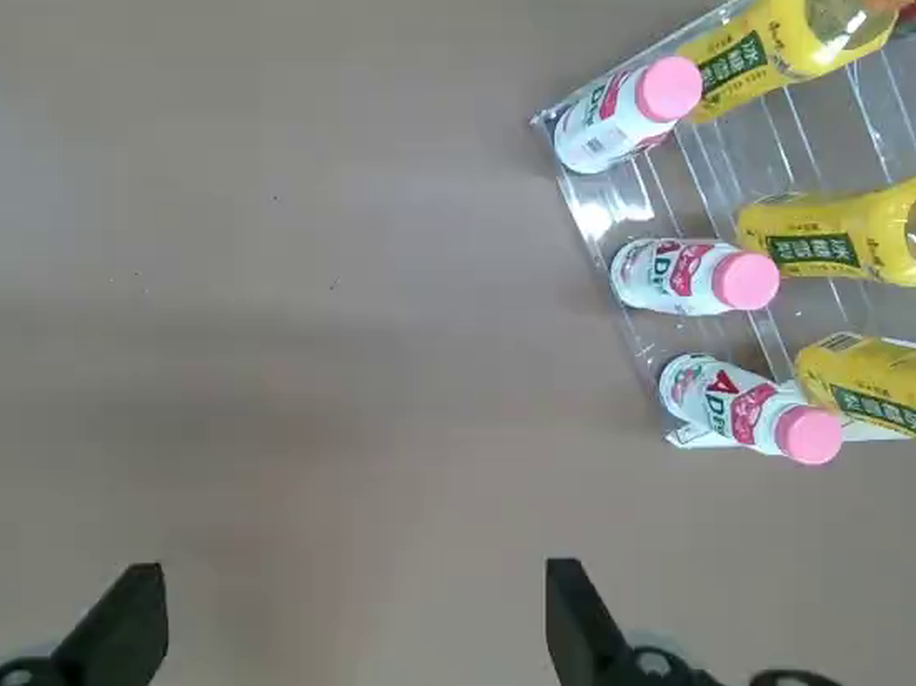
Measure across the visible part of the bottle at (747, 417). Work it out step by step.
Physical size ≈ 5.5 cm
Endpoints: (737, 442), (764, 378)
Apparent size = √((764 - 737)² + (442 - 378)²) = 69 px
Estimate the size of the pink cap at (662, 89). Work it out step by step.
Physical size ≈ 4.1 cm
Endpoints: (637, 89), (701, 89)
Apparent size = 701 - 637 = 64 px
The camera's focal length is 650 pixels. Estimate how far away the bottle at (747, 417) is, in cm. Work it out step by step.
Depth = focal length · physical size / apparent size = 650 · 5.5 / 69 = 51.8 cm
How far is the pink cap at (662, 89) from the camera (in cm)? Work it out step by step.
Depth = focal length · physical size / apparent size = 650 · 4.1 / 64 = 41.6 cm
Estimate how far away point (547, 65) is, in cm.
60.5
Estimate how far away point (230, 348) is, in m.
0.637
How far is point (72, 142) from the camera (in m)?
0.611
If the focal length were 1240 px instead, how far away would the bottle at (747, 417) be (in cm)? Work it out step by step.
Depth = focal length · physical size / apparent size = 1240 · 5.5 / 69 = 98.8 cm
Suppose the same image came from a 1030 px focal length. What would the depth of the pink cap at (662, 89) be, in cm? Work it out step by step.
Depth = focal length · physical size / apparent size = 1030 · 4.1 / 64 = 66.0 cm
